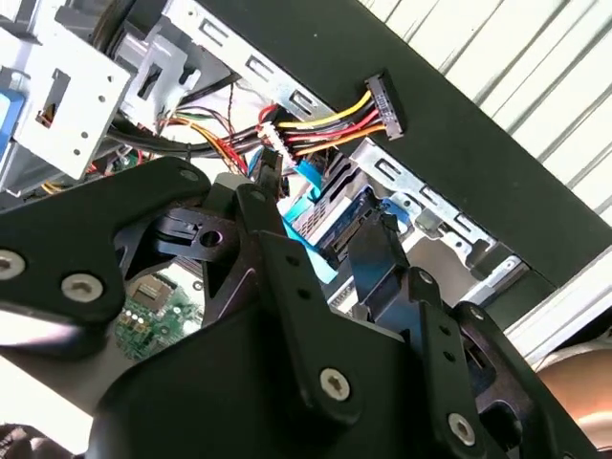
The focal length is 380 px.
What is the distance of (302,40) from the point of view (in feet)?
0.481

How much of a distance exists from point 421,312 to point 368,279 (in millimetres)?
40

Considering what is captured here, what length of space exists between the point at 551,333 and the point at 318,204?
33.6cm

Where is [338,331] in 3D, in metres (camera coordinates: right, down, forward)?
(0.007, 0.020, 0.074)

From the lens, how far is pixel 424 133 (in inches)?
6.24

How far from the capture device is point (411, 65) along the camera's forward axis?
0.148 metres

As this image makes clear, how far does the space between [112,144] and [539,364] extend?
1.623ft

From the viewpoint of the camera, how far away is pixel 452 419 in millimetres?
69

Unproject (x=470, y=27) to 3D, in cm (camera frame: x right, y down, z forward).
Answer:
(12.9, -15.5, 29.0)

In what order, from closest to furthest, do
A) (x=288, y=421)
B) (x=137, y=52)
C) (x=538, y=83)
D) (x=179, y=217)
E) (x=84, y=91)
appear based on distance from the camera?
(x=288, y=421), (x=179, y=217), (x=84, y=91), (x=137, y=52), (x=538, y=83)

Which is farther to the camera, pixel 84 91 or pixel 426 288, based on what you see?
pixel 84 91

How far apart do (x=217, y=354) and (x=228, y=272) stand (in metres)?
0.047

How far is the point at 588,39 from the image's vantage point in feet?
0.948

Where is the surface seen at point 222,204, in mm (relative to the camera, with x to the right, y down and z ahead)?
(-24, -7, 109)

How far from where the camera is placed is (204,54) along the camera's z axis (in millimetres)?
311

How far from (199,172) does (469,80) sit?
0.913 feet

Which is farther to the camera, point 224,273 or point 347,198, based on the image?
point 347,198

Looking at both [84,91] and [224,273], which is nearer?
[224,273]

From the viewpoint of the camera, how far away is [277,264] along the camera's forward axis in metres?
0.083

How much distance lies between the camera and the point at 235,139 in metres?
0.280

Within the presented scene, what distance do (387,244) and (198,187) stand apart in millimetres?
69

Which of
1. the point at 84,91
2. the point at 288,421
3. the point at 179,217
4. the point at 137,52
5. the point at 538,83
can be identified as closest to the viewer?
the point at 288,421

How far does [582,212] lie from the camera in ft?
0.552
